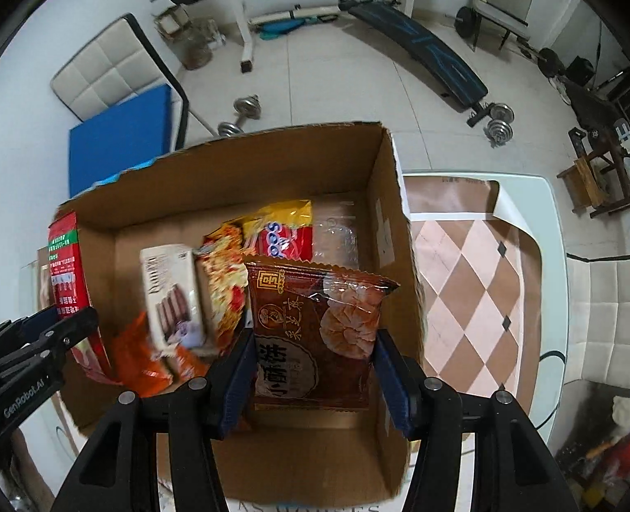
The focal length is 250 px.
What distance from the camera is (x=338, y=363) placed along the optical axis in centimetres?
10.5

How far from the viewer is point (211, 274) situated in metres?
0.210

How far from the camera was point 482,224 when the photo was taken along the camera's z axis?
23.0cm

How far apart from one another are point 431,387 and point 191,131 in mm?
1349

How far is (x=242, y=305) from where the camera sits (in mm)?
196

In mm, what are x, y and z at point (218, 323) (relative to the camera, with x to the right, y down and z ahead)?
(-82, 56, 199)

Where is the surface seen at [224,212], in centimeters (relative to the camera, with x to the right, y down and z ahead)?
(-9.3, -4.5, 24.7)

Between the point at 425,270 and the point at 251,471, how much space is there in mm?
240

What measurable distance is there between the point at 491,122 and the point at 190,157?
53.68 inches

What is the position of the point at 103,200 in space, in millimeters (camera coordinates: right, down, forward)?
(-199, -55, 173)

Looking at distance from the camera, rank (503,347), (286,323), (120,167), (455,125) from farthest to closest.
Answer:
(455,125), (120,167), (503,347), (286,323)

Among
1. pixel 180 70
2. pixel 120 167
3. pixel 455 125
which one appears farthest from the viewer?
pixel 180 70

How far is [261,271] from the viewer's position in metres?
0.102

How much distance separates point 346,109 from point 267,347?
3.961 feet

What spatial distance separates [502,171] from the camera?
3.079ft

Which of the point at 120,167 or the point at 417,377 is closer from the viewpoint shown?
the point at 417,377

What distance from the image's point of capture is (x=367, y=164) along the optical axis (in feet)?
0.598

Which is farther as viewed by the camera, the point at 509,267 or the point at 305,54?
the point at 305,54

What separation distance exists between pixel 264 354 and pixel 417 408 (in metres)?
0.069

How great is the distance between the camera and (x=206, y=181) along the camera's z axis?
188 millimetres

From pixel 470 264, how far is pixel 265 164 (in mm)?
216

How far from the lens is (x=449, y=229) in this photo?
233mm

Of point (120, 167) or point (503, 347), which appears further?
point (120, 167)
